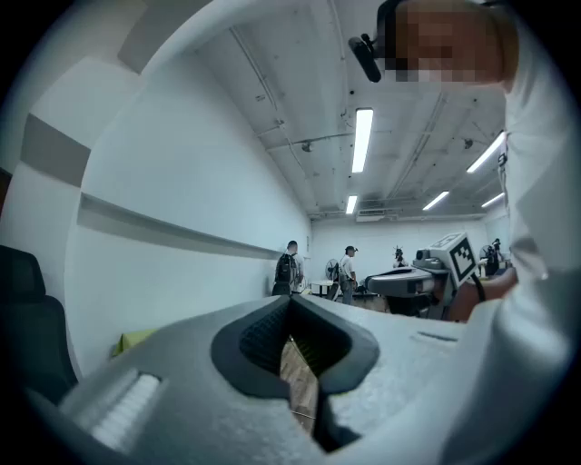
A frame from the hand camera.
**Please report the distance between the lens and point x=273, y=189. (in metres)**
About 2.20 metres

**Please report the distance between the lens and point x=270, y=291. (in metres)**
About 2.22 metres

**Please report the distance between the lens and point x=189, y=309. (in metres)**
About 0.87 metres

**Please report the distance between the lens and point x=359, y=165. (in metres)**
About 1.91 metres

**Please report the distance between the lens and point x=308, y=238. (in metres)**
About 4.73 metres

**Please report the distance between the lens and point x=234, y=276. (in metres)**
About 1.44 metres

